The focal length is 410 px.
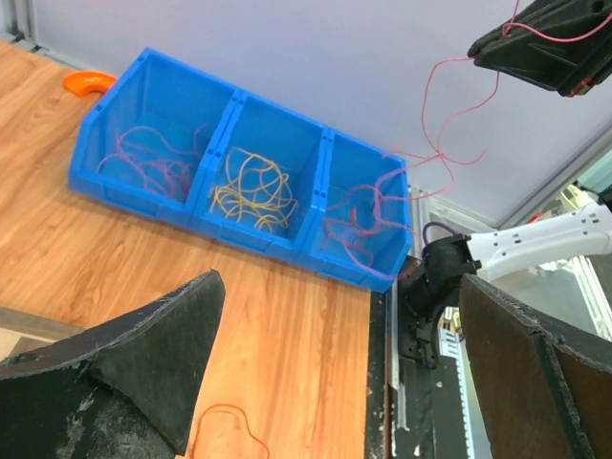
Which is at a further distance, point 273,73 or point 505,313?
point 273,73

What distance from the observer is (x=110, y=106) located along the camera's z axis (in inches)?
21.83

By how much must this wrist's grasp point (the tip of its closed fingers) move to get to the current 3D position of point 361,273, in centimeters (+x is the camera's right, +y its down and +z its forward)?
(7.2, 4.8, 46.6)

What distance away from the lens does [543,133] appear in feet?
2.489

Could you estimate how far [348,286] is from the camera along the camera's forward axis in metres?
0.654

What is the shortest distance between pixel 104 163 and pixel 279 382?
37.9 cm

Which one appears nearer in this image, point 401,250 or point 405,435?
point 405,435

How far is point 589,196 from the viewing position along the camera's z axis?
81.7cm

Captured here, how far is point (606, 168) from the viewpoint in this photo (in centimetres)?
318.1

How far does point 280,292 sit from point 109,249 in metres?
0.229

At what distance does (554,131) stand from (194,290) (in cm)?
83.6

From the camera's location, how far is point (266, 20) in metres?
0.693

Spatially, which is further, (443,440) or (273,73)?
(273,73)

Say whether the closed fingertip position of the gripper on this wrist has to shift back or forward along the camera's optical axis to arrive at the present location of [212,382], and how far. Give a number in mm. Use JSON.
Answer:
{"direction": "forward", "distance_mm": 340}

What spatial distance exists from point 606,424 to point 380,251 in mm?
617

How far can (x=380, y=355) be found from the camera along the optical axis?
601mm

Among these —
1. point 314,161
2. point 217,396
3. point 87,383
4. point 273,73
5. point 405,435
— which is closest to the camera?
point 87,383

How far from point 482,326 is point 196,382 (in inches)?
3.44

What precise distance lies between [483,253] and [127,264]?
0.471 m

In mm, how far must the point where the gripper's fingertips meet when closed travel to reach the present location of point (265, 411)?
396

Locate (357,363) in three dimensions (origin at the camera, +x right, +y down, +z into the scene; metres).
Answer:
(0.072, 0.188, 0.573)

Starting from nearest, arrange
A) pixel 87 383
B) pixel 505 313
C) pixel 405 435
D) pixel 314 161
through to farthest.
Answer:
pixel 87 383, pixel 505 313, pixel 405 435, pixel 314 161

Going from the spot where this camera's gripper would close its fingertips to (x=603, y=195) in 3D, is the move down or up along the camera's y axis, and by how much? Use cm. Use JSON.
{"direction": "up", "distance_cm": 6.6}

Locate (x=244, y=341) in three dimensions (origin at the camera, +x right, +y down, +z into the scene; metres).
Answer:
(-0.077, 0.143, 0.534)

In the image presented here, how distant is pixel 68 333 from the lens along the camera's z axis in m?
0.442

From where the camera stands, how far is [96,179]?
53.6 cm

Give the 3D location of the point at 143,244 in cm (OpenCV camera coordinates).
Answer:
(-21.3, 2.0, 56.7)
